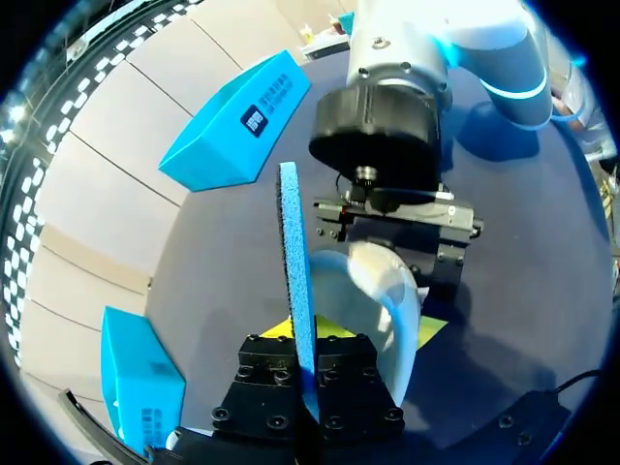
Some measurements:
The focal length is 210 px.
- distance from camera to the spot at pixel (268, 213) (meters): 0.314
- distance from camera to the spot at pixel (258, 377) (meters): 0.067
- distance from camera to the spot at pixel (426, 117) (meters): 0.070
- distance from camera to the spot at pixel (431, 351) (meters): 0.140
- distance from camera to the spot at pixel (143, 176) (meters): 1.375
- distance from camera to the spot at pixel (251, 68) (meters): 0.441
